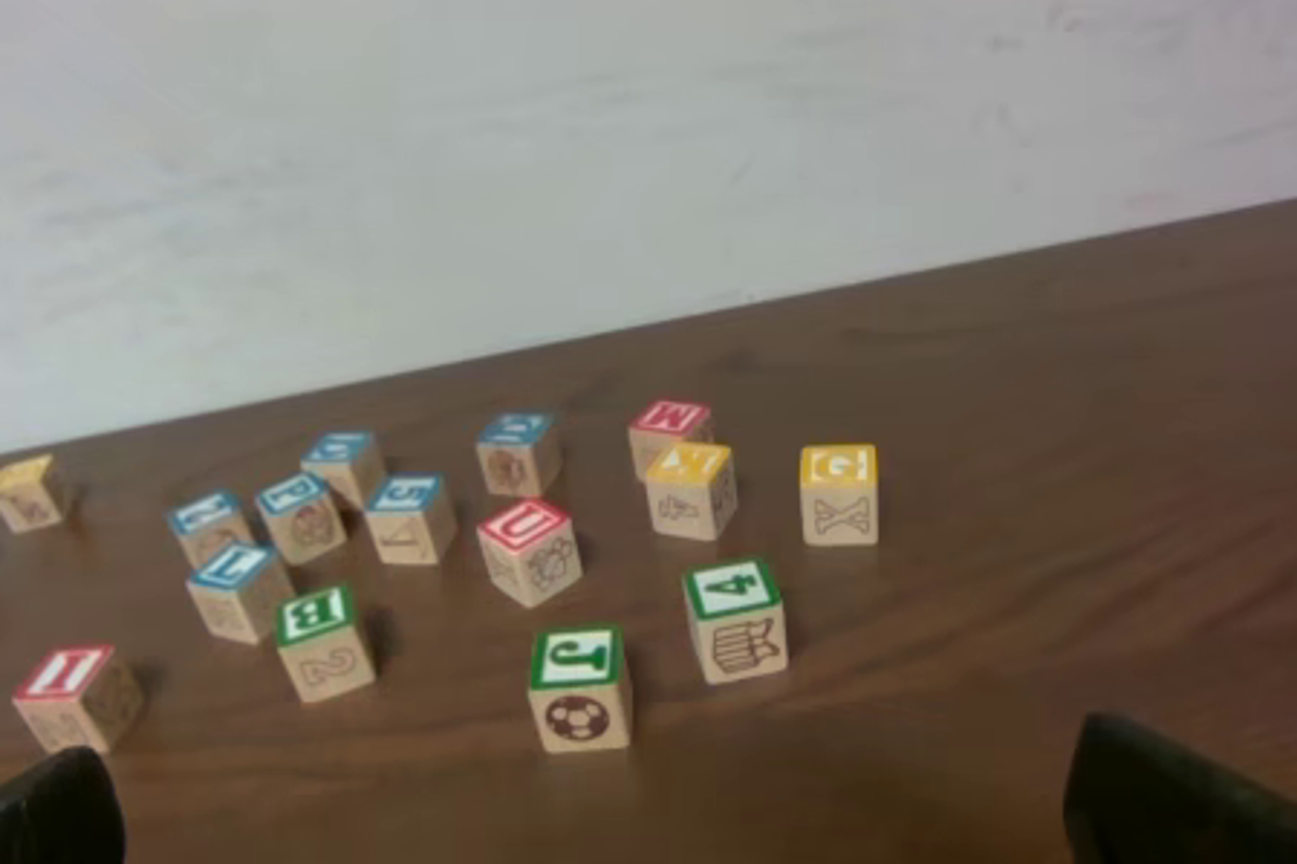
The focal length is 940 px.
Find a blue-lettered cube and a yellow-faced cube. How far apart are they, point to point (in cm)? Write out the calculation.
Blue-lettered cube: at (241, 585), depth ≈ 39.3 cm
Yellow-faced cube: at (688, 478), depth ≈ 39.8 cm
Offset in the image plane ≈ 19.3 cm
Depth offset = 39.8 − 39.3 = 0.5 cm
Straight-line distance = √(offset in the image plane² + depth offset²) = √(19.3² + 0.5²) = 19.3 cm
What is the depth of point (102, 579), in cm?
47.8
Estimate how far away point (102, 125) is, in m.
0.545
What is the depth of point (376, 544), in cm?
43.5
